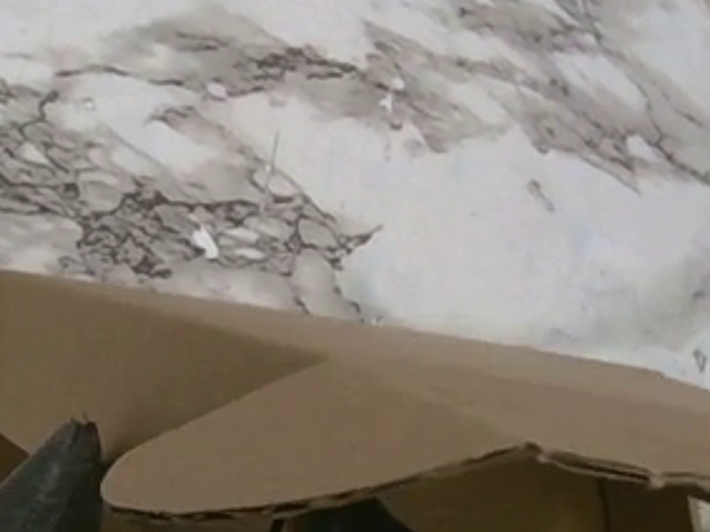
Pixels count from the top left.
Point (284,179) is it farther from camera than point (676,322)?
no
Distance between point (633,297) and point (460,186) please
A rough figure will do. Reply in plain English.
They're about 7 cm apart.
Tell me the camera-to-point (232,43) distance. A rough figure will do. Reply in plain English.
The camera is 31 cm from point (232,43).
